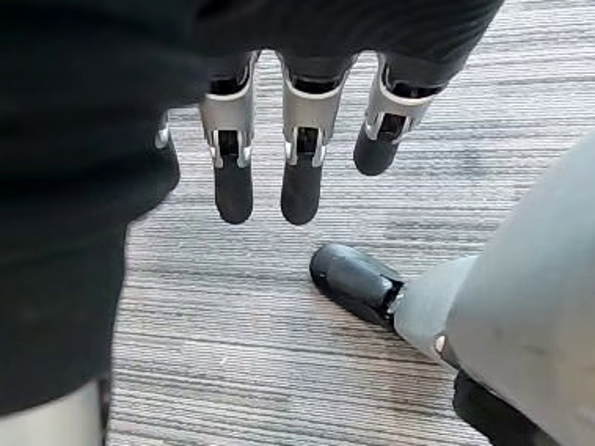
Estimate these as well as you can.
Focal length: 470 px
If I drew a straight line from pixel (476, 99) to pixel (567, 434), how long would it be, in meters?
0.503
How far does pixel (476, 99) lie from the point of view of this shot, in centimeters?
56.8
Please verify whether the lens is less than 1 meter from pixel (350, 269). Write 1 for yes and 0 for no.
1
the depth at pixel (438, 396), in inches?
20.7
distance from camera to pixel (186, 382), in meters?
0.594
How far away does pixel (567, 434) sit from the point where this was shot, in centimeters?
12.5
